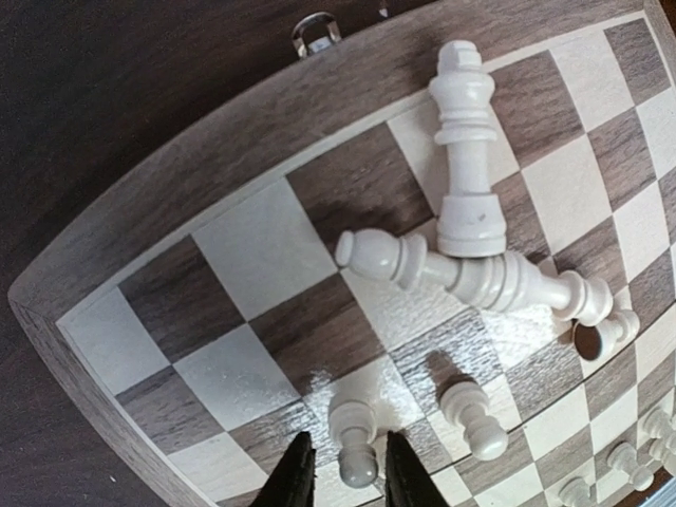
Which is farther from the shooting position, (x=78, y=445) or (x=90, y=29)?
(x=78, y=445)

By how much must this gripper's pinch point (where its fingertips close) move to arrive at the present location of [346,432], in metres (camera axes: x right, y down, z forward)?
(-0.001, -0.004, 0.003)

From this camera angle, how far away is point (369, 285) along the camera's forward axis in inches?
3.90

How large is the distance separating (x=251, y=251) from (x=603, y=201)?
0.115 meters

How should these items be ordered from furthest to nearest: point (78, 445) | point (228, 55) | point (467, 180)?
1. point (78, 445)
2. point (228, 55)
3. point (467, 180)

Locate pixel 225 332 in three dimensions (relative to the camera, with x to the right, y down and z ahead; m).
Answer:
(-0.036, 0.020, 0.099)

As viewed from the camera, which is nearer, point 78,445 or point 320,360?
point 320,360

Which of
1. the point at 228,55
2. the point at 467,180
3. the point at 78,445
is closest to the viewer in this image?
the point at 467,180

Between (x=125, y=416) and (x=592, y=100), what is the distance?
0.195 m

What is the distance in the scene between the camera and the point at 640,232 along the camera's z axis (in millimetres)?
103

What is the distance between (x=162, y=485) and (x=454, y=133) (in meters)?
0.161

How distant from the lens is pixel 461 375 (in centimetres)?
10.9

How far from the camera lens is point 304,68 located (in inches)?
3.30

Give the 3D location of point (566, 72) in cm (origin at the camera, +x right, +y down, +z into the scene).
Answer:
(7.0, -6.1, 8.8)

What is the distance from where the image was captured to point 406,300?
0.101 m

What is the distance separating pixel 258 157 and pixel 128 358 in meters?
0.076

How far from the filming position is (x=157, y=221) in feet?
0.295

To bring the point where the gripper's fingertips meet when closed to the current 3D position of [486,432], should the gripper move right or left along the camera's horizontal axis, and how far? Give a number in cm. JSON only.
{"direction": "right", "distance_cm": 3.8}

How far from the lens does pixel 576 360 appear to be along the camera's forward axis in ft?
0.370

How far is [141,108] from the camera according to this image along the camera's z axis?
0.339ft

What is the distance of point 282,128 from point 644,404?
0.201 meters

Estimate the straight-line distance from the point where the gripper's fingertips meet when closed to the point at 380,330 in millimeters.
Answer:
36

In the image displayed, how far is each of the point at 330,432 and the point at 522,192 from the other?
9.5cm

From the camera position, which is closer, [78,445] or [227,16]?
[227,16]

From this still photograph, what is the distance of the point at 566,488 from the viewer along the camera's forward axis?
0.435 feet

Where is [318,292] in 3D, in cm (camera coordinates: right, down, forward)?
(-0.8, 0.8, 9.8)

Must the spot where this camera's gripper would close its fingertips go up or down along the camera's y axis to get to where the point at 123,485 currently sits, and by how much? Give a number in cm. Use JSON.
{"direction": "down", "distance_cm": 6.8}
